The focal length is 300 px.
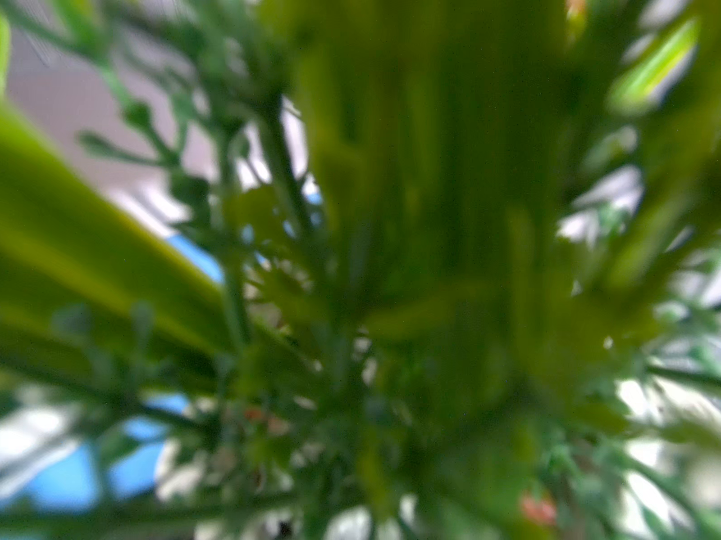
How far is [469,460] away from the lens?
70 millimetres

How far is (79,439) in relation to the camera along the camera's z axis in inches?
3.36

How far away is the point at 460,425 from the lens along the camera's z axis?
0.071m

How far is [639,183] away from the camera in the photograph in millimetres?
58

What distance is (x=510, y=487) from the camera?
0.070 meters

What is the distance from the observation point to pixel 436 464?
2.86 inches

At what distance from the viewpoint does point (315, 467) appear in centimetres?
7.4

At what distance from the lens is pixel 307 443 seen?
0.084 metres

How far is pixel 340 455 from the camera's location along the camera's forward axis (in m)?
0.080
